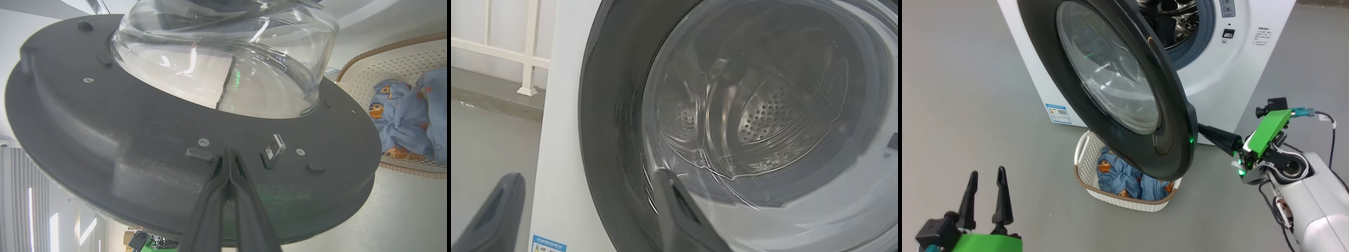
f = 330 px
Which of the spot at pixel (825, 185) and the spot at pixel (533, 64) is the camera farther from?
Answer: spot at pixel (533, 64)
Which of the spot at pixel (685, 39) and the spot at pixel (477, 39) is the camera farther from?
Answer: spot at pixel (477, 39)
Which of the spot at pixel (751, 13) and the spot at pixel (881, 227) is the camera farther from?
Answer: spot at pixel (881, 227)
